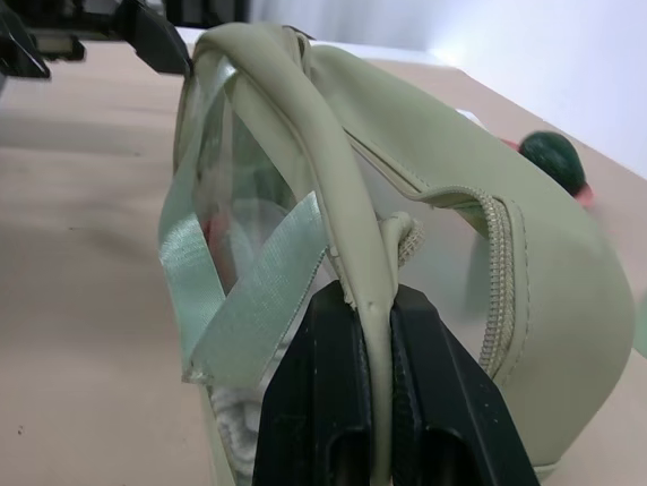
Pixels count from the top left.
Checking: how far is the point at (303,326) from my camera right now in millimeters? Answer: 73
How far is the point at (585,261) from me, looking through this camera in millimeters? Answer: 97
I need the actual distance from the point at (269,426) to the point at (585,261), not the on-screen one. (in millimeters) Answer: 76
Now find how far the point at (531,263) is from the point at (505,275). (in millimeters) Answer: 7
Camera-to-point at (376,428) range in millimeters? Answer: 68
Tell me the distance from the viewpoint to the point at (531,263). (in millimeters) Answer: 93
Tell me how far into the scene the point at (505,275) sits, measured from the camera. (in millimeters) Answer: 92
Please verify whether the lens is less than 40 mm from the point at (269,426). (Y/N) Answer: N
